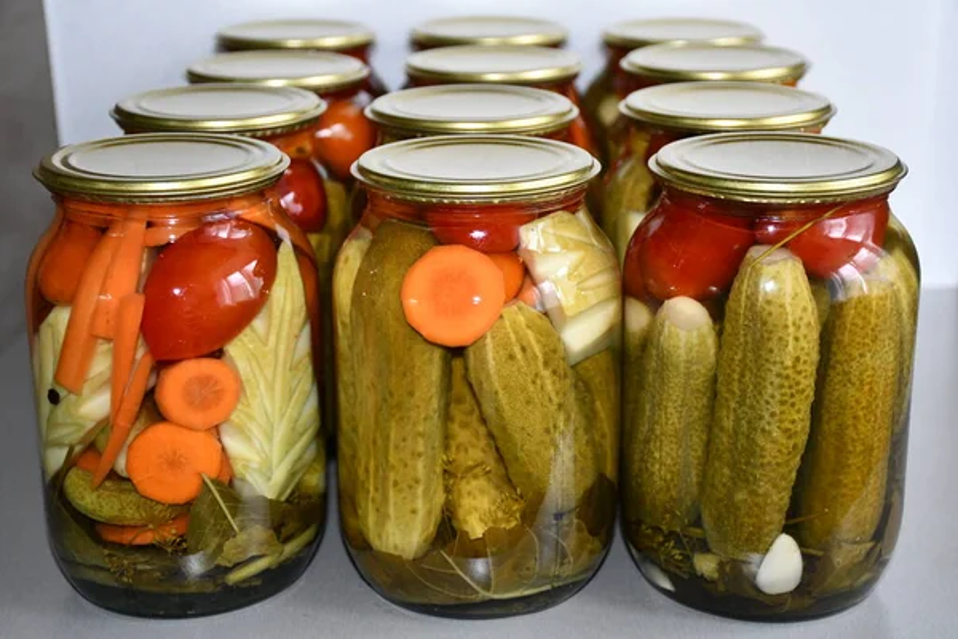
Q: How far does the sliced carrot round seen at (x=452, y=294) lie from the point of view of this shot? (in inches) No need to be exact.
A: 29
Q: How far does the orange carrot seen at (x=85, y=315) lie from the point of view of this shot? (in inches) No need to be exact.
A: 29
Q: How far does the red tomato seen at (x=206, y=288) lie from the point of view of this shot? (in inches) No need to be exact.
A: 29
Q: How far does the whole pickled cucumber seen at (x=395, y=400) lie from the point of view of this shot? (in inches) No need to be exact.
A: 29
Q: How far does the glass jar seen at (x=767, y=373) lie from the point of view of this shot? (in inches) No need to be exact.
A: 29
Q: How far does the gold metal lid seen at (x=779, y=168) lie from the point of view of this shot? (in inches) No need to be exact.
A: 29
